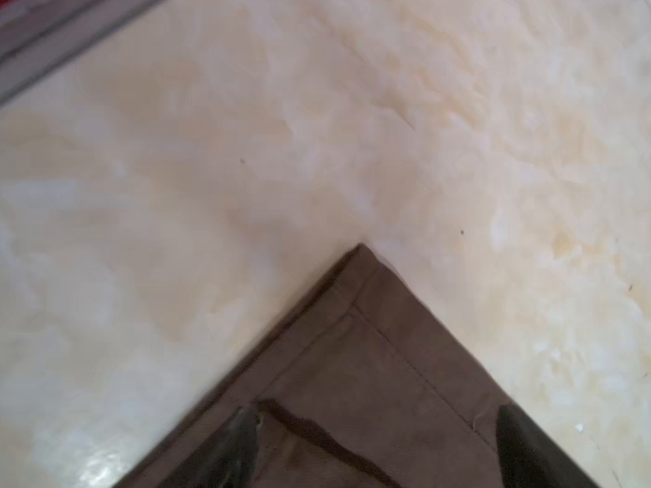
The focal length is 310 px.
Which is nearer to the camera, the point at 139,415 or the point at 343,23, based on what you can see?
the point at 139,415

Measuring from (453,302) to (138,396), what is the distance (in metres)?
0.154

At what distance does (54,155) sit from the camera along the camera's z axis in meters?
0.147

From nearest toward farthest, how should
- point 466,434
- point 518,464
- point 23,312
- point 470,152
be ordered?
1. point 518,464
2. point 23,312
3. point 466,434
4. point 470,152

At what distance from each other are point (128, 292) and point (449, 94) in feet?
0.641

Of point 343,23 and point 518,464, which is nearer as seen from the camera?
point 518,464

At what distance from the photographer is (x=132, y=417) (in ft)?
0.459

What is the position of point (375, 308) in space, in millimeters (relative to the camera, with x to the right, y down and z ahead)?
(27, 32, 159)

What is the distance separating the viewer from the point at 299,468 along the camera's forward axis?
0.477 ft

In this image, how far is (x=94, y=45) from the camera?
15.5cm

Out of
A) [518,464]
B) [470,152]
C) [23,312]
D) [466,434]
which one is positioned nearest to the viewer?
[518,464]

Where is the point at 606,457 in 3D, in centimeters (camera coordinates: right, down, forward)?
(18.5, 13.3, 17.7)

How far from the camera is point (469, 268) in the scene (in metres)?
0.174

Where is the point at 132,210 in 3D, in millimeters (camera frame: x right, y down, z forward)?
(-81, -13, 149)

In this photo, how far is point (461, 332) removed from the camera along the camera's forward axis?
169mm

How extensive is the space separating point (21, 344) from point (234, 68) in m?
0.138

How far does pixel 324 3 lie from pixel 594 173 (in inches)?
8.40

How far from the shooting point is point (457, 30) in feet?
0.628

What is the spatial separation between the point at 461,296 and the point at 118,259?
0.551 ft

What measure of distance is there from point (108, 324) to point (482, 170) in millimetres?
204

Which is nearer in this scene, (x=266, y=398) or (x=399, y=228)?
(x=266, y=398)

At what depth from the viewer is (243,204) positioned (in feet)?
0.514

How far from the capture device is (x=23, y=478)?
133 mm
